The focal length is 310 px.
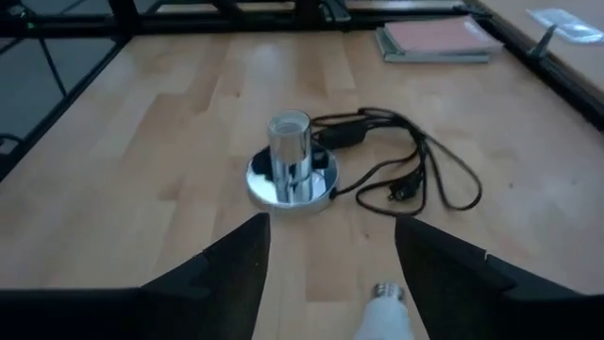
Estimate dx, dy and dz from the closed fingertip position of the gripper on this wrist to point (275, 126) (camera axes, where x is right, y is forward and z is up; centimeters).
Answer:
(-3.6, 16.6, 6.0)

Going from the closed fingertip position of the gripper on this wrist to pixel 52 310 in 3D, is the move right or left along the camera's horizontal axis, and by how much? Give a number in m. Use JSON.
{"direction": "left", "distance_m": 0.040}

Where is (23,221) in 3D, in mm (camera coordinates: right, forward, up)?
(-277, 301, -49)

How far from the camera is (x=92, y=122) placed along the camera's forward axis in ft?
1.363

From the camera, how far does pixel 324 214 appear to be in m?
0.306

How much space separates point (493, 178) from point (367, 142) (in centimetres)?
14.4

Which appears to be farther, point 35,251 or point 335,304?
point 35,251

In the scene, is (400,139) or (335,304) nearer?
(335,304)

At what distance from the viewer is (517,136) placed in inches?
15.24

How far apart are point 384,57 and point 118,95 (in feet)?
1.425

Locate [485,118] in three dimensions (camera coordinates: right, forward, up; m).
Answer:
(0.247, 0.414, 0.073)

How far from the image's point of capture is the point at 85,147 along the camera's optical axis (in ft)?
1.243

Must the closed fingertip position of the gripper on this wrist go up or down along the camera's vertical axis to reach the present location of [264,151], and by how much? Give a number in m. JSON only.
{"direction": "up", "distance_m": 0.041}

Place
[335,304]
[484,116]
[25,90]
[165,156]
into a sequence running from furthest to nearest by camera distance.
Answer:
[25,90]
[484,116]
[165,156]
[335,304]

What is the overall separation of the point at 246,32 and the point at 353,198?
467 millimetres

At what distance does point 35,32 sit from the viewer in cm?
60.3

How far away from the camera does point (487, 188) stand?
0.329 meters

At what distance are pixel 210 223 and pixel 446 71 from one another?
1.449ft

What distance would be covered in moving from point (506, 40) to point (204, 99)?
551mm

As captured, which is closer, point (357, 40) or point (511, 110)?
point (511, 110)

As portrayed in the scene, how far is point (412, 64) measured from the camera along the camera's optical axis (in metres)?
0.521

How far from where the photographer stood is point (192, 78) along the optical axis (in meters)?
0.496

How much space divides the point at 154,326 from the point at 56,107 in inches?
21.19

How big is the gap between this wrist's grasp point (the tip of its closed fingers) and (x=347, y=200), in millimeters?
212

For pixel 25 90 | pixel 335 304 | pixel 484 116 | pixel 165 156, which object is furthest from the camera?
pixel 25 90

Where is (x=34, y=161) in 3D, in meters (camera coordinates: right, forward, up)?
(-0.321, 0.363, 0.013)

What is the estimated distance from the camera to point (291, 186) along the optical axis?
0.298 metres
